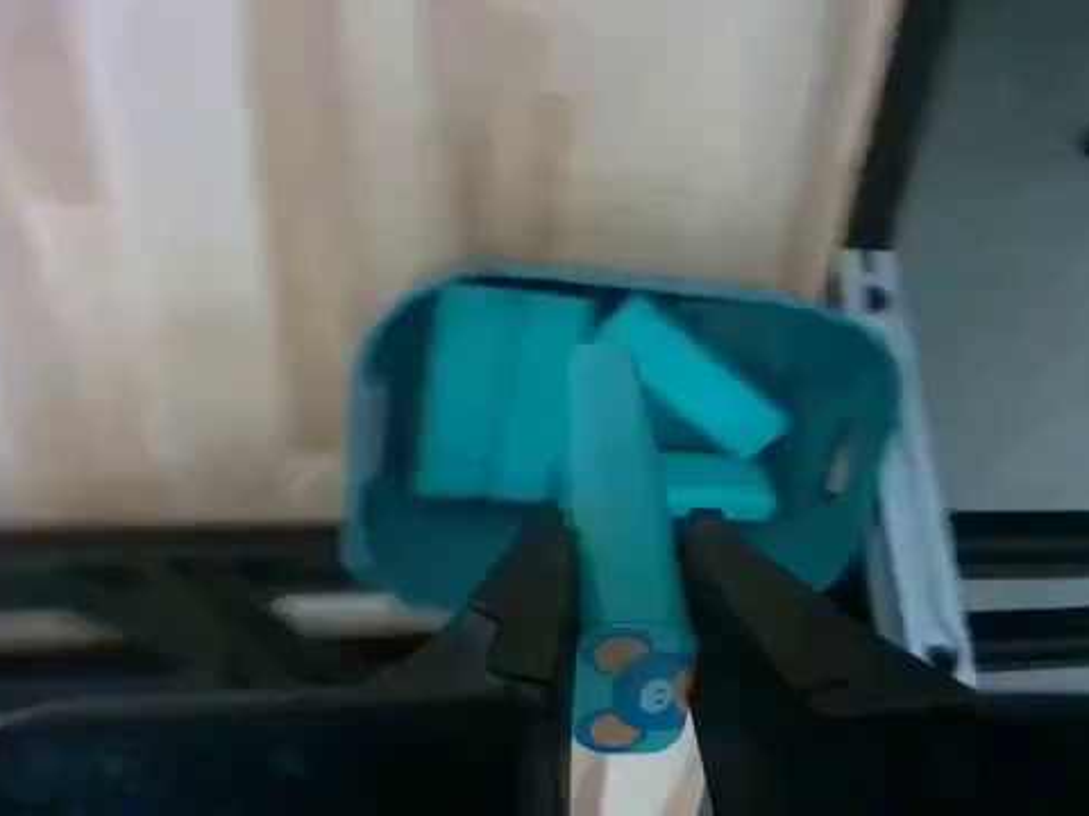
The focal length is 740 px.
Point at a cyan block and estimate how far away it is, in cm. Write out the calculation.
Position in the image: (686, 375)
Edge pixels: (671, 406), (713, 356)
Apparent size = sqrt((713 - 671)^2 + (406 - 356)^2) = 65 px
Real size ≈ 2.2 cm
Distance = focal length * real size / apparent size = 740 * 2.2 / 65 = 25.0 cm
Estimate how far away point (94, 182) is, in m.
0.21
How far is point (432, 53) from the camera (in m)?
0.21
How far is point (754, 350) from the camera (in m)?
0.25
